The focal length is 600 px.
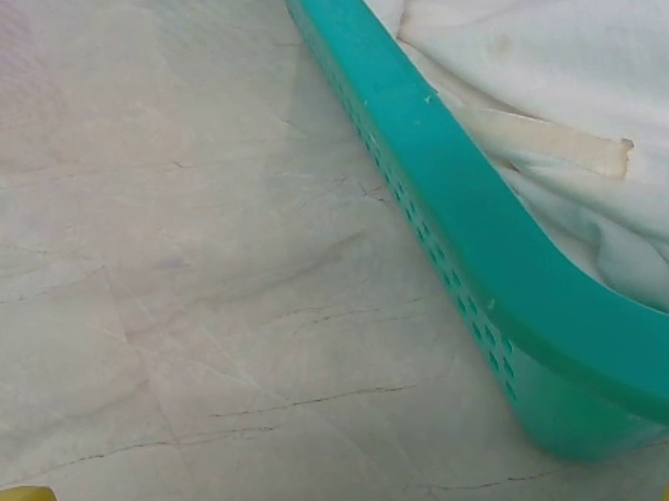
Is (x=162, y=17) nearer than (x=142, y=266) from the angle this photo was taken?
No

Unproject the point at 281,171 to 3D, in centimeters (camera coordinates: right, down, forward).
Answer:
(-2.3, -3.4, 26.1)

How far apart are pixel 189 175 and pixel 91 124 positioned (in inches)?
2.84

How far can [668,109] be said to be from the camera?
0.171 metres

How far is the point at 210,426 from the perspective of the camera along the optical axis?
0.178 m

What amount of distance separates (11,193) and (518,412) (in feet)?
0.754

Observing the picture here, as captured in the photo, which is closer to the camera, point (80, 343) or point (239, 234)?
point (80, 343)

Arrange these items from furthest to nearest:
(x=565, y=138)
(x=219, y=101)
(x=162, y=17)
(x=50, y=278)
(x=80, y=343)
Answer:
(x=162, y=17), (x=219, y=101), (x=50, y=278), (x=80, y=343), (x=565, y=138)

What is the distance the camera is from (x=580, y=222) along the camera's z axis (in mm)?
175

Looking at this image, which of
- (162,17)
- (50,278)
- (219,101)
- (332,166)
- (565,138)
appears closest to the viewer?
(565,138)

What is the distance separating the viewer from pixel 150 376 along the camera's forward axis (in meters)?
0.193

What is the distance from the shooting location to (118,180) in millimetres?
266

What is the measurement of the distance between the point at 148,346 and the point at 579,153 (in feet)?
0.496

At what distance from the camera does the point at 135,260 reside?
0.230 meters

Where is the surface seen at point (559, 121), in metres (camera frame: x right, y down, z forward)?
(0.070, -0.040, 0.185)

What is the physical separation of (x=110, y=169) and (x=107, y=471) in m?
0.146

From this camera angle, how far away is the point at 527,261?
81 mm

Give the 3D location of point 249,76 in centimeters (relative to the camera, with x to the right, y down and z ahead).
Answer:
(-4.4, -9.0, 31.7)

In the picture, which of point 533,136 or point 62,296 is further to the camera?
point 62,296

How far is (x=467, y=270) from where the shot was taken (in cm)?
8.2

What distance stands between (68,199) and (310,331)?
0.131 m

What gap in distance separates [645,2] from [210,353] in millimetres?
173

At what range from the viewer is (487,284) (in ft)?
0.260
